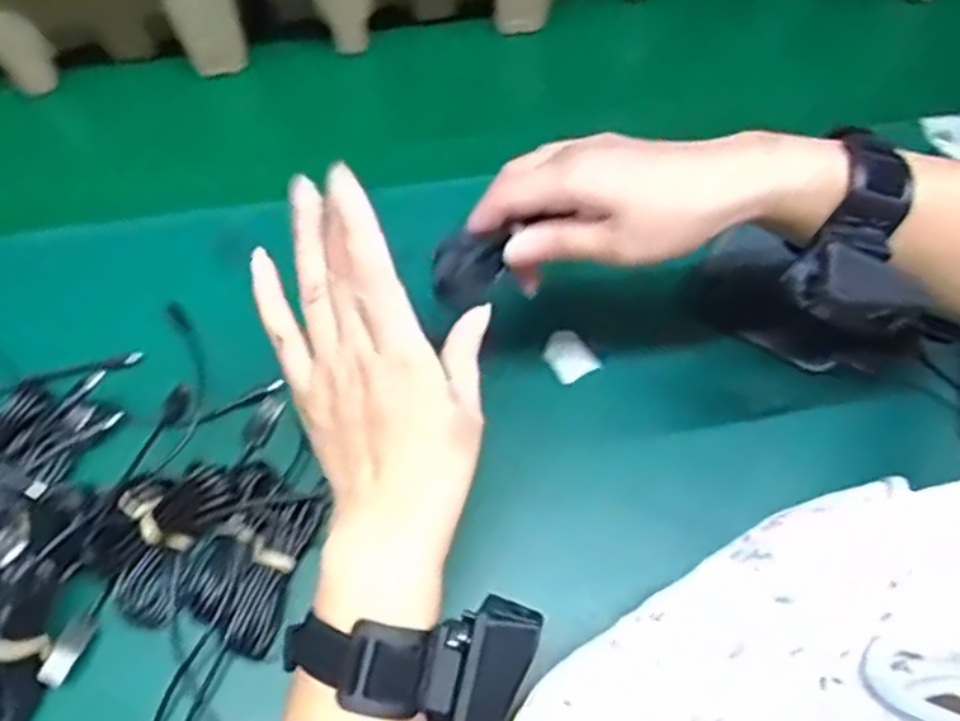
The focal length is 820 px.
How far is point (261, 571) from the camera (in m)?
0.429
